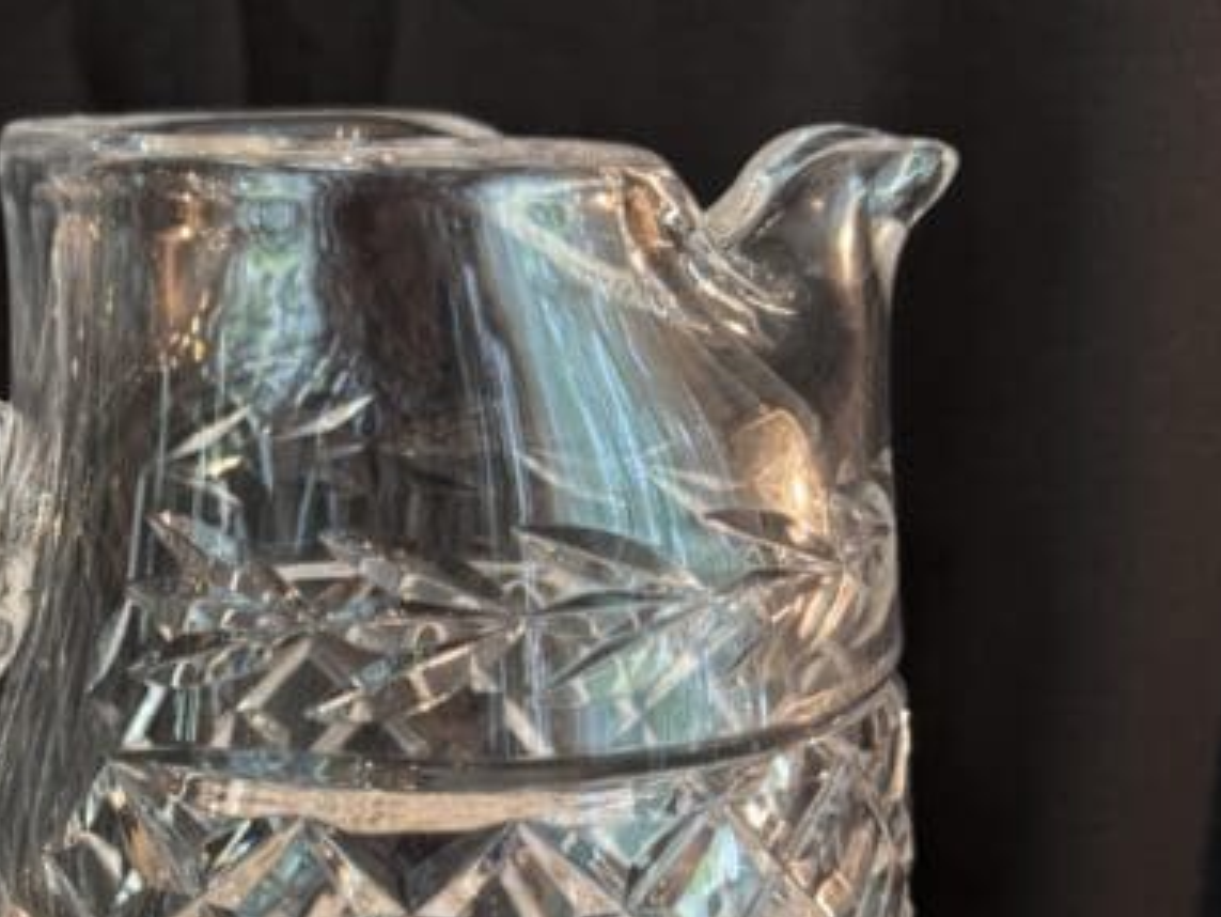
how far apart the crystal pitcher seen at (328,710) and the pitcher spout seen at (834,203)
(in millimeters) about 95 mm
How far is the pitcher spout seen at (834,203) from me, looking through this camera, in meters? about 0.412 m
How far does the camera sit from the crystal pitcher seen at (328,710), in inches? about 15.8 in
